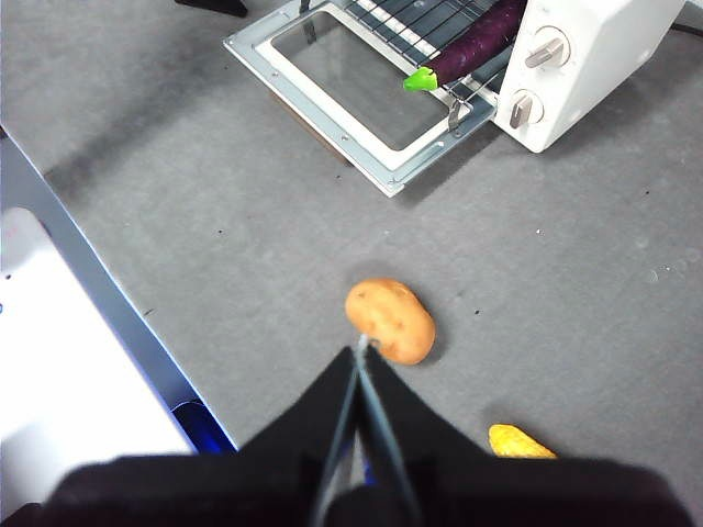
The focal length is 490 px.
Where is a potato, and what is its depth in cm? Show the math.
Pixel: (381, 307)
Edges: (358, 283), (427, 354)
Span in the image = √((427 - 358)² + (354 - 283)²) = 99 px
True span ≈ 9.0 cm
Distance = focal length × true span / span in the image = 490 × 9.0 / 99 = 44.5 cm
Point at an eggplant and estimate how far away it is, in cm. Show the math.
Pixel: (491, 33)
Edges: (459, 36), (482, 64)
Span in the image = √((482 - 459)² + (64 - 36)²) = 36 px
True span ≈ 3.5 cm
Distance = focal length × true span / span in the image = 490 × 3.5 / 36 = 47.6 cm
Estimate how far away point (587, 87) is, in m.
0.476
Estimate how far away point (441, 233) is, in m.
0.532
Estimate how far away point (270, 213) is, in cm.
54.4
